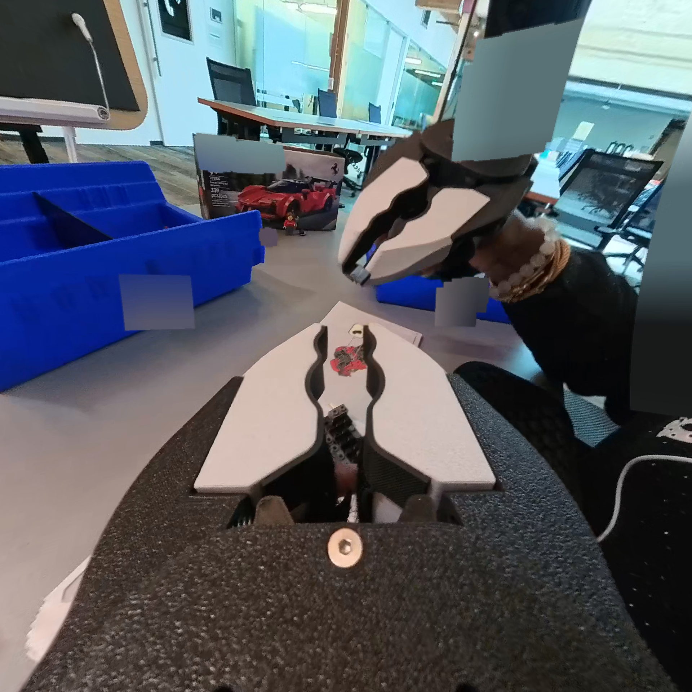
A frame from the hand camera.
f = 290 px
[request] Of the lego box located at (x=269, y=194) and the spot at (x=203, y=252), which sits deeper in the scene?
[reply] The lego box located at (x=269, y=194)
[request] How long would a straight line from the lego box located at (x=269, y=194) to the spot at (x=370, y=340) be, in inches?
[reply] 21.7 inches
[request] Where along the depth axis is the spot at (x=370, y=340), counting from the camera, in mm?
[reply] 120 millimetres
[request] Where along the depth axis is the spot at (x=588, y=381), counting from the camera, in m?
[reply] 0.317 metres
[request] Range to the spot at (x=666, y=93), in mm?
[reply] 3769 millimetres
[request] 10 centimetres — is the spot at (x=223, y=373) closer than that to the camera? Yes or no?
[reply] No
